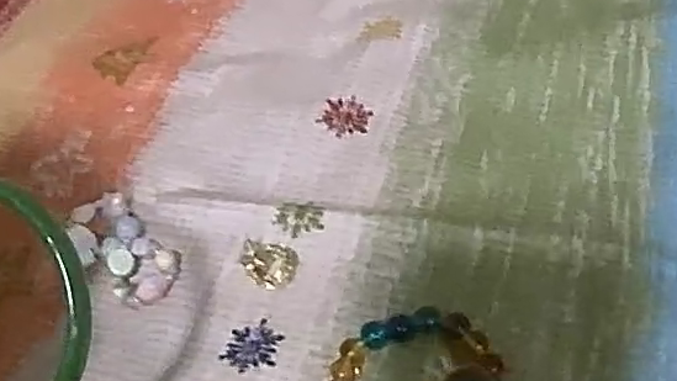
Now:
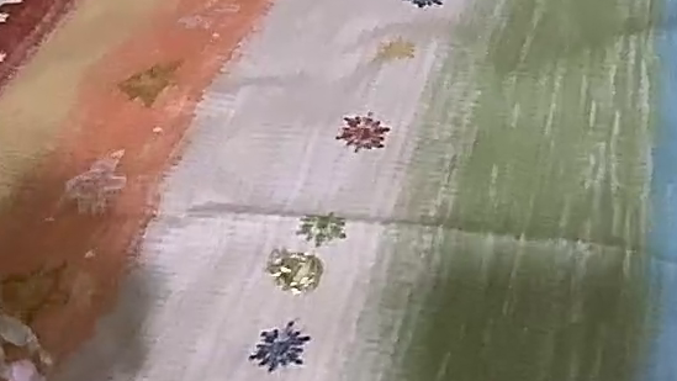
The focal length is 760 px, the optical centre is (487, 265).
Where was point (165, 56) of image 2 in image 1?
[141, 32]
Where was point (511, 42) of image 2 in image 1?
[506, 23]
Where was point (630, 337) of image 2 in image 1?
[628, 342]
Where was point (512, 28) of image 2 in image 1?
[507, 9]
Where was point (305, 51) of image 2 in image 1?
[286, 28]
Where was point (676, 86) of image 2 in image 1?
out of view
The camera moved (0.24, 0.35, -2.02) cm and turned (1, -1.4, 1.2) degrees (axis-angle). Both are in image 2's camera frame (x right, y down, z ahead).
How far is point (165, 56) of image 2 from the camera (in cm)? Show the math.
Same point in image 1: (141, 32)
Lens distortion: too large to triangulate
Depth ≈ 39.3 cm
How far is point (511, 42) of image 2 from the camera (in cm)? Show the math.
Same point in image 1: (506, 23)
Lens distortion: too large to triangulate
Depth ≈ 37.8 cm
